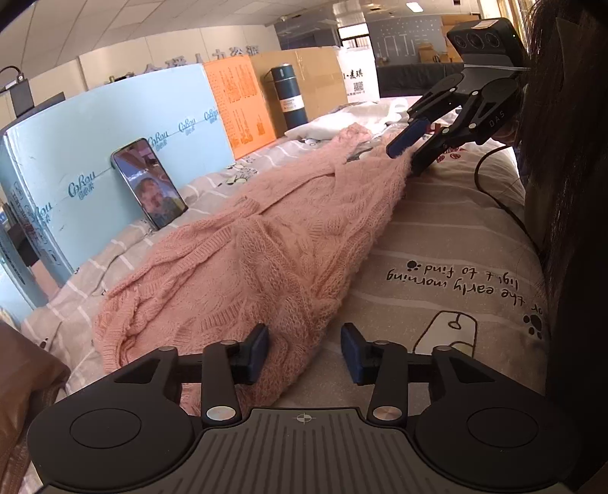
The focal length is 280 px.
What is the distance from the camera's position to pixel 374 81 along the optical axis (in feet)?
3.458

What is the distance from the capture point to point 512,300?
14.6 centimetres

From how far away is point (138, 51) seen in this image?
289.4 centimetres

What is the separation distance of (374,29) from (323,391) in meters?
6.903

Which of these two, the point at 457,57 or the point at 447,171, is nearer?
the point at 447,171

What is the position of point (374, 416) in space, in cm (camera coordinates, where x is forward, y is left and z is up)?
(6.0, -1.7, -3.7)

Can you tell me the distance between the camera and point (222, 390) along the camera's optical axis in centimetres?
7.0

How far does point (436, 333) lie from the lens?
0.492 ft

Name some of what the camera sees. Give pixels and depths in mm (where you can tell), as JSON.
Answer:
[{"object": "light blue box", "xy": [76, 152], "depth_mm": 291}, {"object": "phone", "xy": [150, 182], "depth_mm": 400}, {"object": "pink knitted sweater", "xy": [289, 243]}, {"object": "striped bedsheet", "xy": [448, 243], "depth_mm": 209}]

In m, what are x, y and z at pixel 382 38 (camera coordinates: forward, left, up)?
(4.573, -1.657, 4.846)

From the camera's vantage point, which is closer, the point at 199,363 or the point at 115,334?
the point at 199,363

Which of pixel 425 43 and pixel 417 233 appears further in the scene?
pixel 425 43

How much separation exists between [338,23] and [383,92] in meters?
4.606

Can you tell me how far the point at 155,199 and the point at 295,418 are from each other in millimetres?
442

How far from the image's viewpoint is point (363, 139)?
0.498 m

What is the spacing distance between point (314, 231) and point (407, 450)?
21.6 centimetres

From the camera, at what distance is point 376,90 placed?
3.569 ft

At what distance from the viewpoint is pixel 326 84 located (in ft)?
2.936
